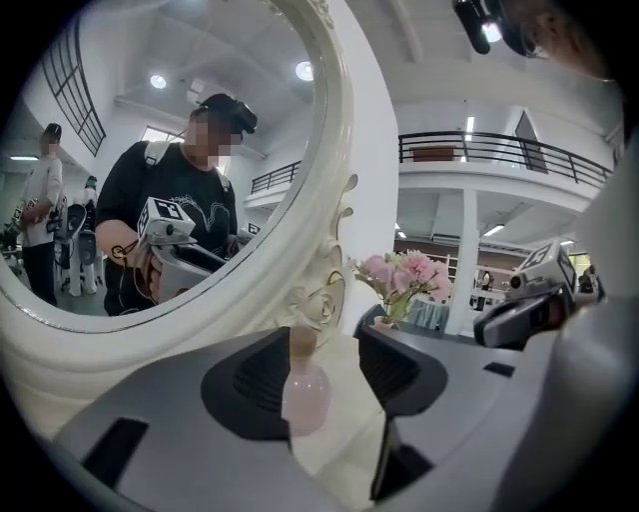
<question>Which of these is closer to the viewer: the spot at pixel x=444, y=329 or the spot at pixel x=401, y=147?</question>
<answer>the spot at pixel x=444, y=329</answer>
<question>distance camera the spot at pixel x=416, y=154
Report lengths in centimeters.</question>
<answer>246.2 cm</answer>
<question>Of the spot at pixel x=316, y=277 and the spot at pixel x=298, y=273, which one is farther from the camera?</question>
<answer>the spot at pixel x=316, y=277</answer>
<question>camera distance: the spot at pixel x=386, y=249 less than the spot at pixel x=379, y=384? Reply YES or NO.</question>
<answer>NO</answer>
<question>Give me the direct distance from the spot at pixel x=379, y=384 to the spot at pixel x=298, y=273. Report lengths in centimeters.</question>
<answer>12.9 cm</answer>
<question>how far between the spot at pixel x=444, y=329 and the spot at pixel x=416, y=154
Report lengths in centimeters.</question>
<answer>334.7 cm</answer>
